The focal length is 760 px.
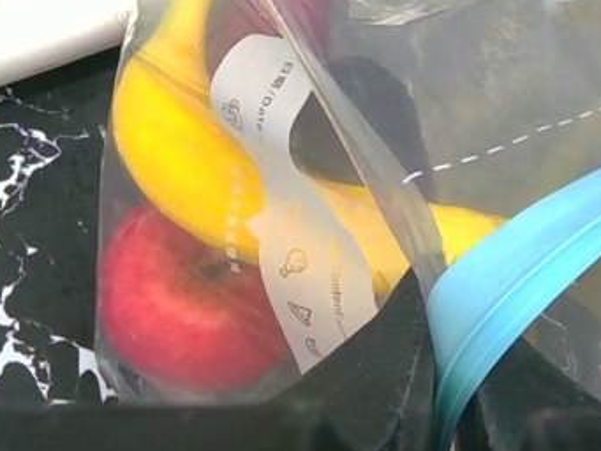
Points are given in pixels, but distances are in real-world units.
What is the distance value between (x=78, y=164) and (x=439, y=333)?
0.890ft

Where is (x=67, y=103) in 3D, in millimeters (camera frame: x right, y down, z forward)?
(-97, -53, 349)

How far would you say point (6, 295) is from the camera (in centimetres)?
34.5

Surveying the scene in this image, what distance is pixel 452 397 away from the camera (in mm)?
81

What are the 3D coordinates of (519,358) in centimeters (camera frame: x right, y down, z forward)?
(2.7, 1.6, 9.1)

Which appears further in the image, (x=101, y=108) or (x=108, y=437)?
(x=101, y=108)

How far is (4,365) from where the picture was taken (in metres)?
0.34

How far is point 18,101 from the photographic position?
350mm

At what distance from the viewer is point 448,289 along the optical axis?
117 millimetres

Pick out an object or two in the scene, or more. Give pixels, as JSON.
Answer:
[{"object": "yellow banana", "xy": [173, 147]}, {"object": "clear zip-top bag", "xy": [499, 110]}, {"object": "red apple", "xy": [173, 302]}]

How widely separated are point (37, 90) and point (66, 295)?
88mm

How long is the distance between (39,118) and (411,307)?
27.3cm

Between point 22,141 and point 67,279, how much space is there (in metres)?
0.06

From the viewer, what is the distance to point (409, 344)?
0.10 m

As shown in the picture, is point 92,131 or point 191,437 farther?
point 92,131

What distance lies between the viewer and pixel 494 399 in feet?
0.26

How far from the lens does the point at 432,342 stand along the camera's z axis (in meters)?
0.10
